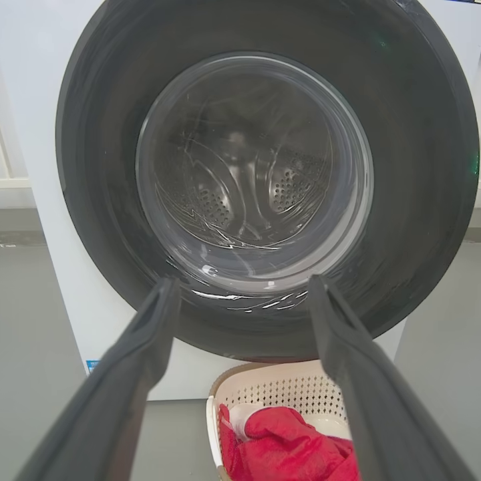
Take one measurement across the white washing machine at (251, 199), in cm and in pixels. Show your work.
Actual size ≈ 57.8 cm
Opposite edges: (35, 199), (473, 199)
Size in the image = 473 − 35 = 438 px
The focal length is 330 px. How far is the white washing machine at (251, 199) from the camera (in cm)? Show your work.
Distance from the camera = focal length × actual size / size in the image = 330 × 57.8 / 438 = 43.5 cm
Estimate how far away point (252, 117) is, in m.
0.451
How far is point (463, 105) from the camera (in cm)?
36.4
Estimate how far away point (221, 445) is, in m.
0.528
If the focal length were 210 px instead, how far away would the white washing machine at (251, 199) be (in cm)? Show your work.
Distance from the camera = focal length × actual size / size in the image = 210 × 57.8 / 438 = 27.7 cm
